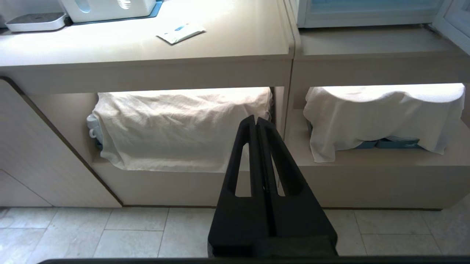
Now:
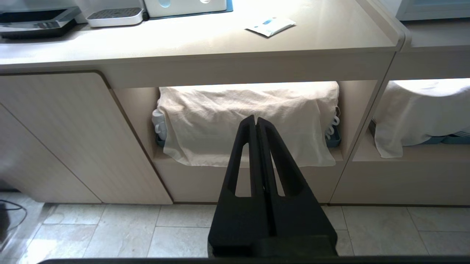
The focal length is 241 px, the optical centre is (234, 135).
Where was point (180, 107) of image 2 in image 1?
[115, 111]
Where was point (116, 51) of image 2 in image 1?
[23, 58]
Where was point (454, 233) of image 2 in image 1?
[395, 235]
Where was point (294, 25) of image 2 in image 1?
[204, 32]
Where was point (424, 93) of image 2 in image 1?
[348, 98]
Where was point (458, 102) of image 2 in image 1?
[381, 108]
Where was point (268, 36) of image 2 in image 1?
[172, 43]
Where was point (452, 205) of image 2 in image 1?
[396, 208]
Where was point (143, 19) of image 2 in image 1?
[65, 24]
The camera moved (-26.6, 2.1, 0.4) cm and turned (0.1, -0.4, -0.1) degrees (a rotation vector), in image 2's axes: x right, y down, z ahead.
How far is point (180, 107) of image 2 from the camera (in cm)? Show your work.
Match in image 1: (115, 111)
Lens distortion: small
With the camera's turn undone = (115, 111) rotated by (-0.1, 0.4, 0.1) degrees = (117, 111)
Parallax in x = 117 - 180 = -63 px
Pixels from centre = 117 - 234 = -117 px
Depth = (focal length * move right - pixels from centre * move ahead) / parallax = (241 * (-26.6) - (-117) * 0.4) / (-63) = (-6410.6 - (-46.8)) / (-63) = -6363.8 / (-63) = 101.0 cm
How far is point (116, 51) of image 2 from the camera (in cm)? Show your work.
Match in image 1: (23, 58)
Lens distortion: small
With the camera's turn undone = (23, 58) rotated by (-0.1, 0.4, 0.1) degrees = (26, 59)
Parallax in x = 26 - 116 = -90 px
Pixels from centre = 26 - 234 = -208 px
Depth = (focal length * move right - pixels from centre * move ahead) / parallax = (241 * (-26.6) - (-208) * 0.4) / (-90) = (-6410.6 - (-83.2)) / (-90) = -6327.4 / (-90) = 70.3 cm
